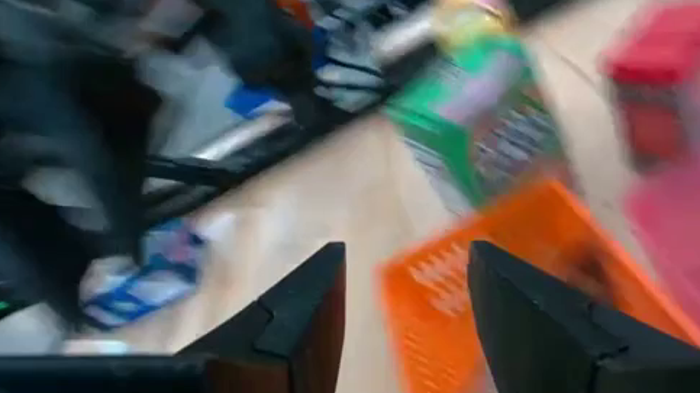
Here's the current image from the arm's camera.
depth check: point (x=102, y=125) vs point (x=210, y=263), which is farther point (x=210, y=263)
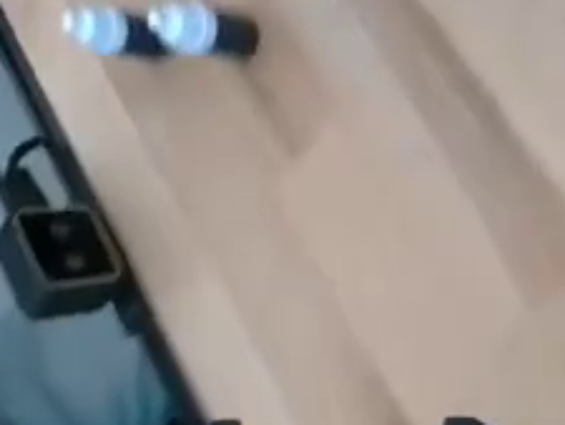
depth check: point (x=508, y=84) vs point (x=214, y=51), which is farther point (x=214, y=51)
